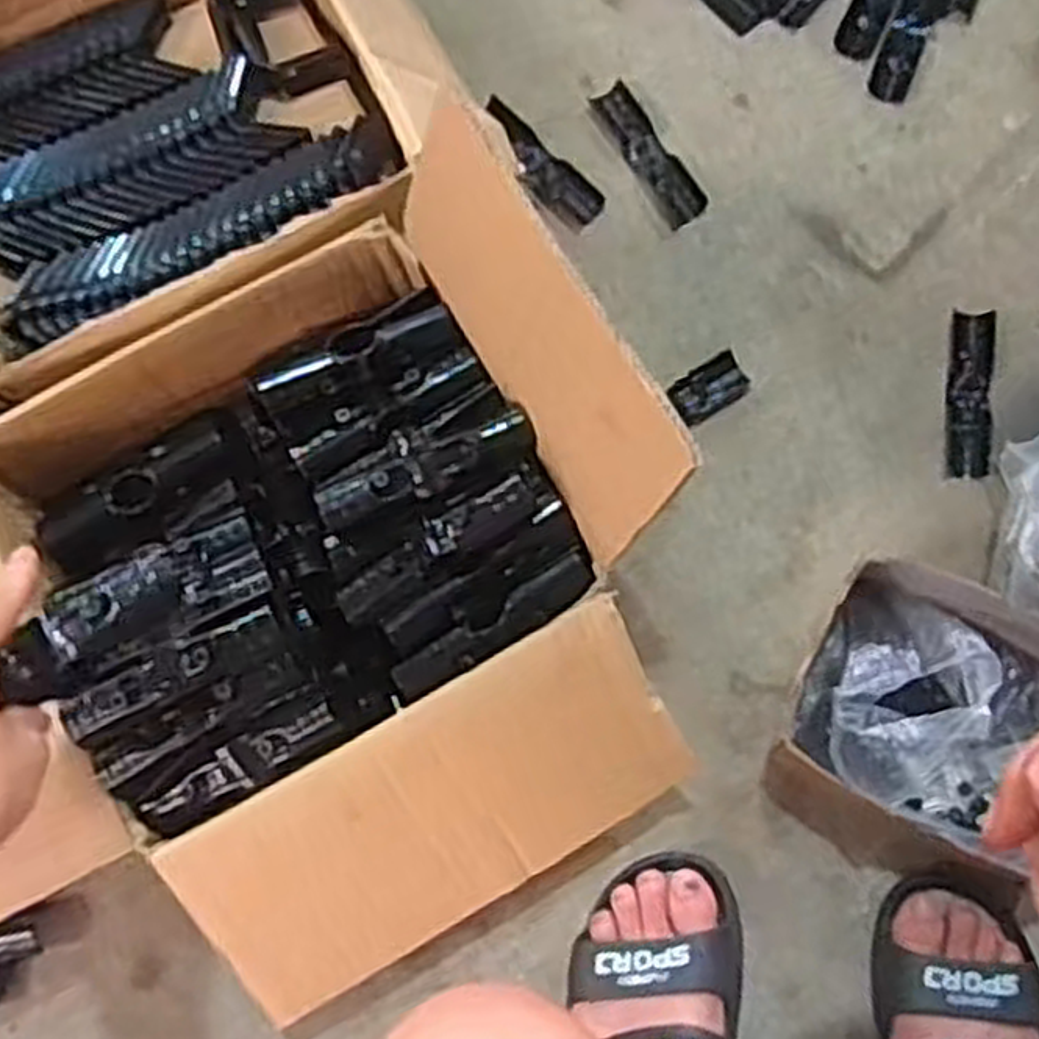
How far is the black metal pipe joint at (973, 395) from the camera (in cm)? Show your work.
Endpoints: (972, 313), (967, 479)
Real span ≈ 12.3 cm
Span in the image = √((972 - 967)² + (479 - 313)²) = 166 px
Focal length ≈ 1180 px
Depth = focal length × real span / span in the image = 1180 × 12.3 / 166 = 87.4 cm
